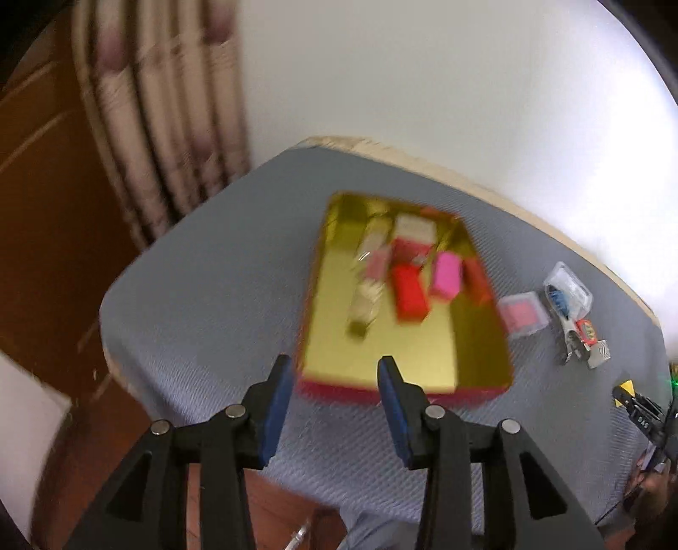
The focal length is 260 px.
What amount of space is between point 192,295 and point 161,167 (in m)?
0.478

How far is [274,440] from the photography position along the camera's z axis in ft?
0.251

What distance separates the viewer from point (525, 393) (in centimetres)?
20.6

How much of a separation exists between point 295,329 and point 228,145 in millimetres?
651

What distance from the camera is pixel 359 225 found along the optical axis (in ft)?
1.060

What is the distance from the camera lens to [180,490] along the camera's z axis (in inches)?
1.96

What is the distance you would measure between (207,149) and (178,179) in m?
0.114

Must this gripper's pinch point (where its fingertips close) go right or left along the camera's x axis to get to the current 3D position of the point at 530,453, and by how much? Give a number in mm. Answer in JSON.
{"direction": "right", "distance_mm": 58}

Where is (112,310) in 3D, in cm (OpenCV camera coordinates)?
(-26.9, 2.2, 23.0)

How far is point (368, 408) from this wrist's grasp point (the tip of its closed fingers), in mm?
92

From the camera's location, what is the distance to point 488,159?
42.2 cm

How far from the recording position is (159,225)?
1.804ft

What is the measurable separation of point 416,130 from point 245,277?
18.29 inches

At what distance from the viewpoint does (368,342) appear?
0.782ft

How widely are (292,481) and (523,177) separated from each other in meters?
0.624

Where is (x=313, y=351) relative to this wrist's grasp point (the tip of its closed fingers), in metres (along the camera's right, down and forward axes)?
(-0.018, 0.018, 0.098)

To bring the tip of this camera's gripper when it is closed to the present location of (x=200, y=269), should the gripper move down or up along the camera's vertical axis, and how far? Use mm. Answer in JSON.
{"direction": "up", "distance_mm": 61}

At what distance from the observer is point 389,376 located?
3.89 inches

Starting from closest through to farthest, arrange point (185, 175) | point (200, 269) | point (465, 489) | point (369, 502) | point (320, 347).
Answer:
point (465, 489), point (369, 502), point (320, 347), point (200, 269), point (185, 175)

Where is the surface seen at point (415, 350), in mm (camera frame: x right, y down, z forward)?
(77, 56, 235)

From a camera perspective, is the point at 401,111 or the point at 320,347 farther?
the point at 401,111

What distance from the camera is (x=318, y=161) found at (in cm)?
46.3

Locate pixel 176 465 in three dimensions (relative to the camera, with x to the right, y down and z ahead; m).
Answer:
(-0.048, 0.053, 0.055)

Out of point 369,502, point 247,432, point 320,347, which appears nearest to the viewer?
point 247,432

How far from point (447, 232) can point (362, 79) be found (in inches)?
15.80

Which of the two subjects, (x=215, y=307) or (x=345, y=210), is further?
(x=345, y=210)

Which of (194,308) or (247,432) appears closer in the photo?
(247,432)
